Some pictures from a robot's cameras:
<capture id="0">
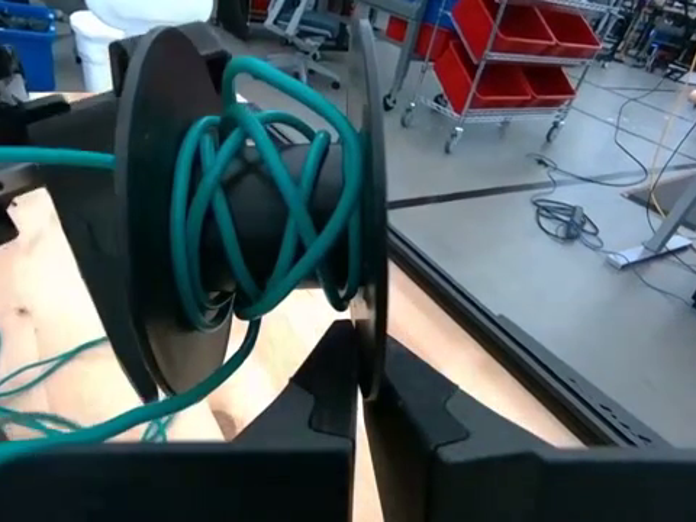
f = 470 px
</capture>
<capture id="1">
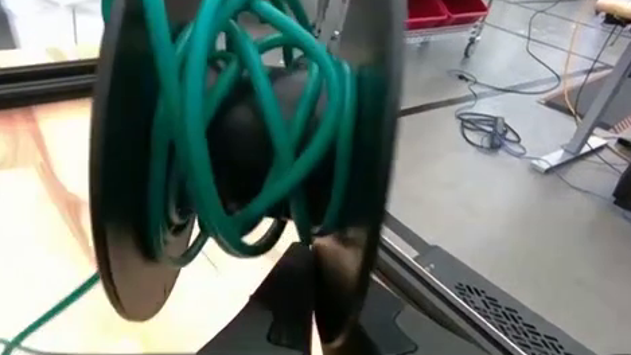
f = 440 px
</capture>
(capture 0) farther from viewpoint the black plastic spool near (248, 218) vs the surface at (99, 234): surface at (99, 234)
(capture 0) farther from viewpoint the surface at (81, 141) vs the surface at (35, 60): surface at (35, 60)
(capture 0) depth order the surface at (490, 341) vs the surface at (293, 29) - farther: surface at (293, 29)
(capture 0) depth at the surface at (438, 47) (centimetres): 314.3
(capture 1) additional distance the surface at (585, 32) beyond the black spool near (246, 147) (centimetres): 456.3
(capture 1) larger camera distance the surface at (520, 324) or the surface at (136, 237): surface at (520, 324)
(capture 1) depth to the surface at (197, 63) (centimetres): 7.4
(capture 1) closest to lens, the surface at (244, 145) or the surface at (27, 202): surface at (244, 145)
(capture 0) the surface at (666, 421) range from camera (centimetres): 150.6
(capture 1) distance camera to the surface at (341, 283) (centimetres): 7.4
